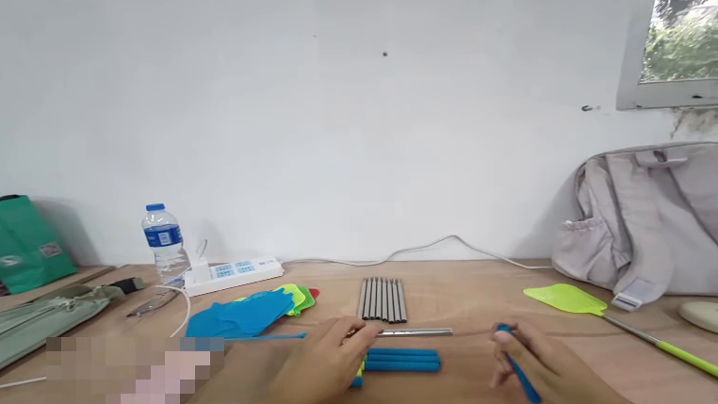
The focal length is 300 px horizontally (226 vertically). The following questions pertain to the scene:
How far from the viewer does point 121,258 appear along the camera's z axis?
0.811m

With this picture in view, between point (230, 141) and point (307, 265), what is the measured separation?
414 millimetres

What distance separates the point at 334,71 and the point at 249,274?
0.592m

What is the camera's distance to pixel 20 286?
2.194 feet

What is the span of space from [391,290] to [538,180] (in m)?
0.452

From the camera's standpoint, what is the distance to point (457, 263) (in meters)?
0.702

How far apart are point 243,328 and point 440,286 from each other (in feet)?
1.201

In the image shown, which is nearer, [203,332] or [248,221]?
[203,332]

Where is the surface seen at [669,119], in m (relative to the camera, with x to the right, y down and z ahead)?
(0.648, -0.227, 0.639)

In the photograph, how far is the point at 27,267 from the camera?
67.8 centimetres

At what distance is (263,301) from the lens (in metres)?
0.528

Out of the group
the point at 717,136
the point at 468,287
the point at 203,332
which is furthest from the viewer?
the point at 717,136

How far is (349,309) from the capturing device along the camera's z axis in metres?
0.513

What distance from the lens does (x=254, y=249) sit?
755 millimetres

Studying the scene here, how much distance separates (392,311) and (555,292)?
1.022 feet

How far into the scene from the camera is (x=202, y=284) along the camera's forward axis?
600 mm

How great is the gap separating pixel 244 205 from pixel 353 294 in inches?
14.61

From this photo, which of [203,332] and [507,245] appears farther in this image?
[507,245]

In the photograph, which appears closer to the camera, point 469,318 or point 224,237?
point 469,318

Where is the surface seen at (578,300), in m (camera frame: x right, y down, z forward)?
(0.378, 0.225, 0.508)

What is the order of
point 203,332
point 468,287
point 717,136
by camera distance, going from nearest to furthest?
point 203,332 < point 468,287 < point 717,136

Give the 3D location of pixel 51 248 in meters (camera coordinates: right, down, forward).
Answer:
(-0.745, 0.150, 0.720)

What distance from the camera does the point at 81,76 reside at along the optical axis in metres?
0.625
